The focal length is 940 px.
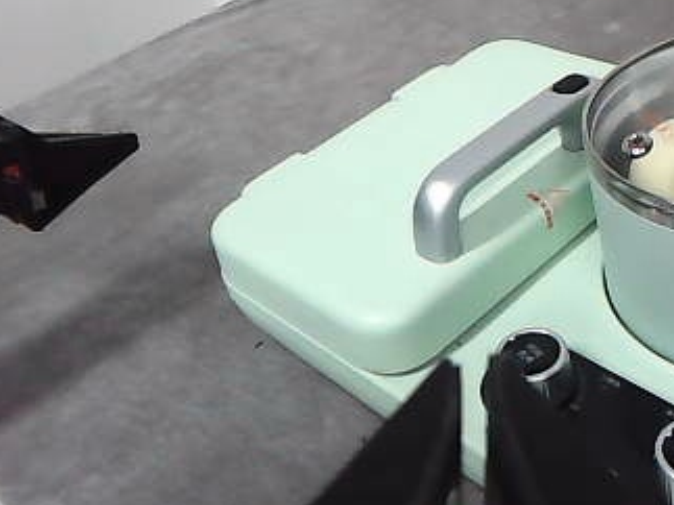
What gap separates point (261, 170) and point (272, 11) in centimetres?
31.3

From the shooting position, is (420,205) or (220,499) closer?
(420,205)

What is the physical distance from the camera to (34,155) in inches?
21.19

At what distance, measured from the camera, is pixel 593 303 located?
1.474 feet

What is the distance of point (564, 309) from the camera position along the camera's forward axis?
1.480 feet

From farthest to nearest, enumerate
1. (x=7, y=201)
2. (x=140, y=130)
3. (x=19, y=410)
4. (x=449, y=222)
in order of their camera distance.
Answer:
1. (x=140, y=130)
2. (x=19, y=410)
3. (x=7, y=201)
4. (x=449, y=222)

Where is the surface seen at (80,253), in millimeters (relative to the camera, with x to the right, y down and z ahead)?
(-183, -1, 719)

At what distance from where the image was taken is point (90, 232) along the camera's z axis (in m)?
0.74

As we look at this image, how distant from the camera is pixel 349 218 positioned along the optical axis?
50.3cm

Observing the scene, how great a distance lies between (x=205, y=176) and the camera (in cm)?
75.7

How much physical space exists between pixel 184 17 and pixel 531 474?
1782 millimetres

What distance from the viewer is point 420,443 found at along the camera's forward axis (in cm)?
9.8

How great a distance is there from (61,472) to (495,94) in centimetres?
32.2

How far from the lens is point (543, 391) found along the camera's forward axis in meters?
0.40

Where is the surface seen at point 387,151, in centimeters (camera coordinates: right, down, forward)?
(2.9, -5.9, 54.6)

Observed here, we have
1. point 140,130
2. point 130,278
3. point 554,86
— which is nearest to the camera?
point 554,86

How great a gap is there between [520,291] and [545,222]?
0.04 metres

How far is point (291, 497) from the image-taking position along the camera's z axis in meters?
0.49

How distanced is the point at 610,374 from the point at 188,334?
289mm

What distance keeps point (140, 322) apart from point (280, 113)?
24.9cm

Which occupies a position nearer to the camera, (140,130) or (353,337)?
(353,337)

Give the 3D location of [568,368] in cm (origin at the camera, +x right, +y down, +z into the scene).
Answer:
(10.0, 5.1, 40.4)

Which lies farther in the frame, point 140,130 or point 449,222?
point 140,130
